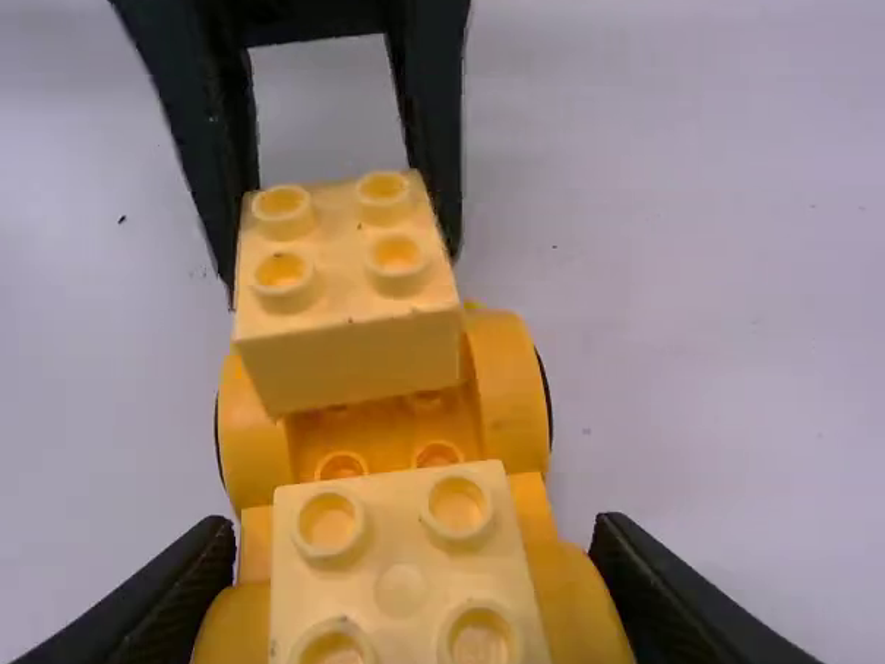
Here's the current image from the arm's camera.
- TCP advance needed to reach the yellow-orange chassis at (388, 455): 0.4 inches
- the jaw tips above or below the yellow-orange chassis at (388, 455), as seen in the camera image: below
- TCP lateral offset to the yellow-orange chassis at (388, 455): left: 0.2 inches
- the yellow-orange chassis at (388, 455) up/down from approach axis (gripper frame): up: 0.5 inches
